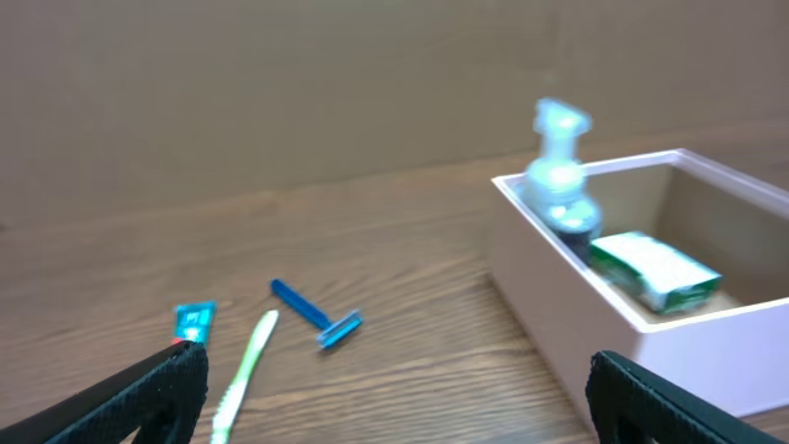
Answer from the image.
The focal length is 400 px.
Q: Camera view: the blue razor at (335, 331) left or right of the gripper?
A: left
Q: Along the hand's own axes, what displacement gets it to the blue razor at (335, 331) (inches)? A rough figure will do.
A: left 2 in / down 6 in / forward 7 in
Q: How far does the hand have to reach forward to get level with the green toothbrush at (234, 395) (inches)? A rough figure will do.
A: 5 in
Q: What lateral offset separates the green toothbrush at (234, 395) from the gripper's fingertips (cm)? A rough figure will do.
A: left 12 cm
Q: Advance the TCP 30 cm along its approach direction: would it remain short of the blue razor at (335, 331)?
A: no
